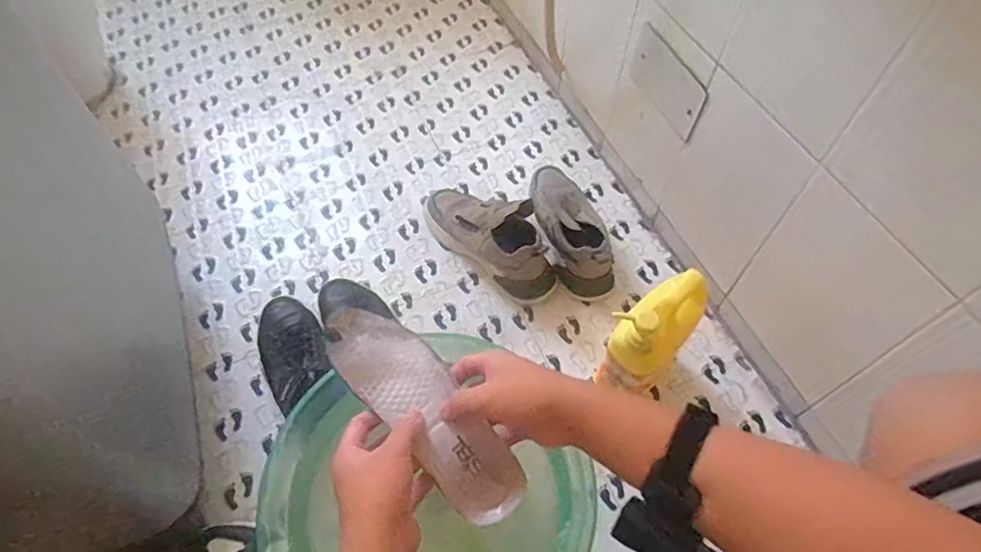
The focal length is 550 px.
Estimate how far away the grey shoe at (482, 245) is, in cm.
96.6
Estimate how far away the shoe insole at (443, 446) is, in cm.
50.8
